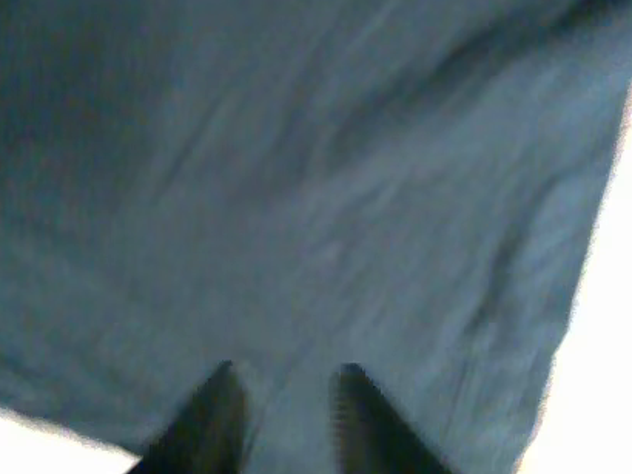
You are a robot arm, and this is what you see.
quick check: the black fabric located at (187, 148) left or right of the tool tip left
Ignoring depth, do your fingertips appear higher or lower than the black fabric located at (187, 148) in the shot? lower
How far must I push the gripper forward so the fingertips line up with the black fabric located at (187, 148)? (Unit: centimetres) approximately 13.3 cm
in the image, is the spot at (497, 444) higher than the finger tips no
